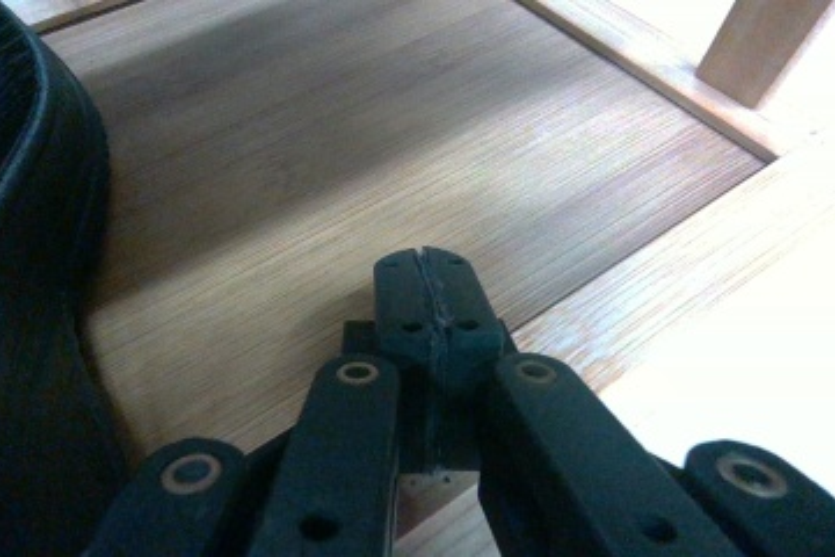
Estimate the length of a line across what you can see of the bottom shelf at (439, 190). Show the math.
Actual size ≈ 17.6 cm
Opposite edges: (107, 236), (741, 149)
Apparent size = √((741 - 107)² + (236 - 149)²) = 640 px
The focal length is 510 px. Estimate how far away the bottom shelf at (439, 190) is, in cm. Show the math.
Distance = focal length · actual size / apparent size = 510 · 17.6 / 640 = 14.0 cm
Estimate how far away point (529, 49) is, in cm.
16.6
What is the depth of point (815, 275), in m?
0.115
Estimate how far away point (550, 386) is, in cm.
6.9
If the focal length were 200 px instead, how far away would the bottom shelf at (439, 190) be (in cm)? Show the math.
Distance = focal length · actual size / apparent size = 200 · 17.6 / 640 = 5.5 cm
